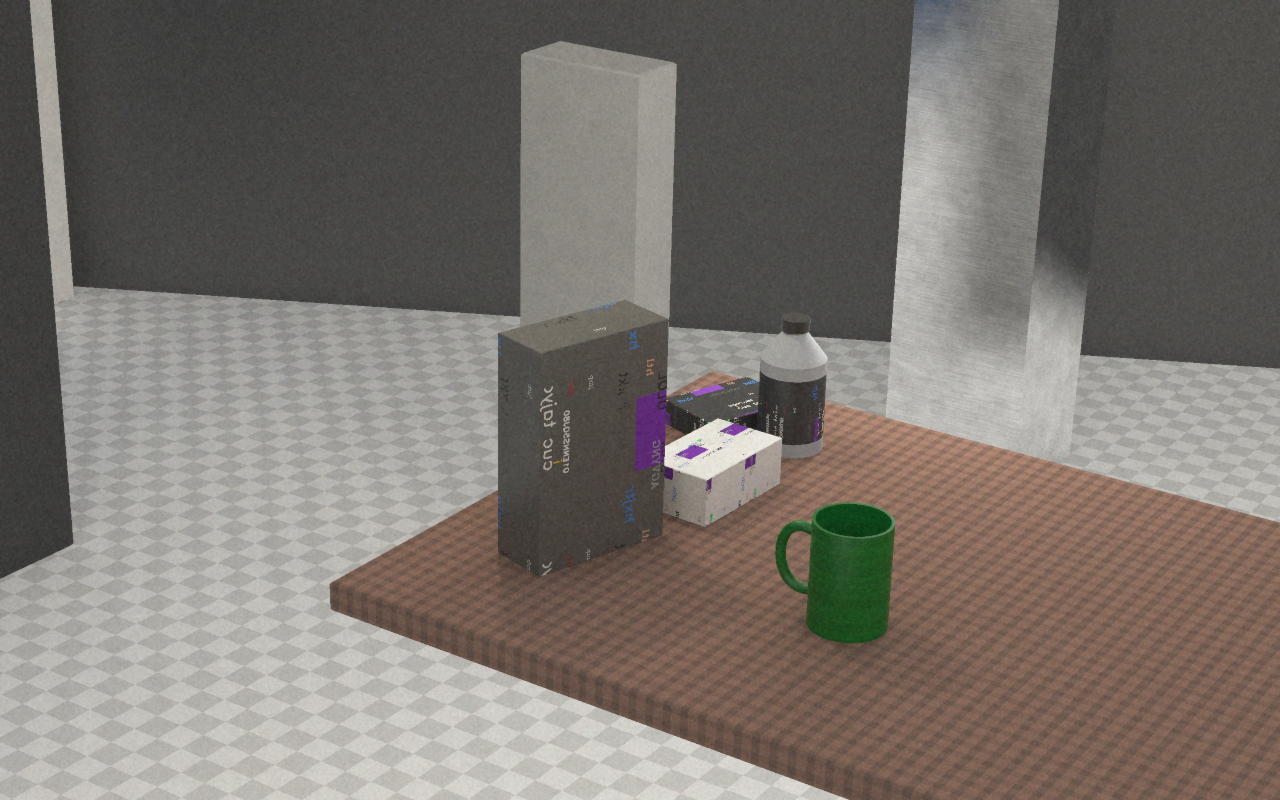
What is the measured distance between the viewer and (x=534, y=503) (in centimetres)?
209.1

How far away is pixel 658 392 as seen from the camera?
2.14 metres

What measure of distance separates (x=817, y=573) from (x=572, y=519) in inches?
9.89

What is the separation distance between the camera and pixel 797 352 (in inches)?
92.34

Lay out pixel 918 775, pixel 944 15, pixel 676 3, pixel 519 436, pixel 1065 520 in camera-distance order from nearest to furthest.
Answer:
pixel 918 775, pixel 519 436, pixel 1065 520, pixel 944 15, pixel 676 3

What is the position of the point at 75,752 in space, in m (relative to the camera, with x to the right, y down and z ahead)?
(-0.863, 0.539, 3.473)

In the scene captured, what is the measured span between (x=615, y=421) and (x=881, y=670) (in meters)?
0.35

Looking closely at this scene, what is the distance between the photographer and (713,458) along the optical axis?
224.8cm

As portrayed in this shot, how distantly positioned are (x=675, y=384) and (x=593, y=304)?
1.23 metres

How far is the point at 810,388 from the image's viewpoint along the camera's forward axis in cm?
235.3

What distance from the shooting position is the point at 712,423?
7.641ft

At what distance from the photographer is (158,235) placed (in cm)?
530.9

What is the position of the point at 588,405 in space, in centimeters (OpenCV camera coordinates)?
(-4.7, 0.5, 208.5)

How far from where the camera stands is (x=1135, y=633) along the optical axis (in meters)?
2.04

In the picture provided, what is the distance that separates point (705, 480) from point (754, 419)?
9.23 inches

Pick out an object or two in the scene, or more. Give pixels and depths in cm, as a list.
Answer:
- box [581,435]: 209.2 cm
- bottle [793,388]: 234.9 cm

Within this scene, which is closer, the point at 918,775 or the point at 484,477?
the point at 918,775

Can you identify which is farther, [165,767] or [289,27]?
[289,27]
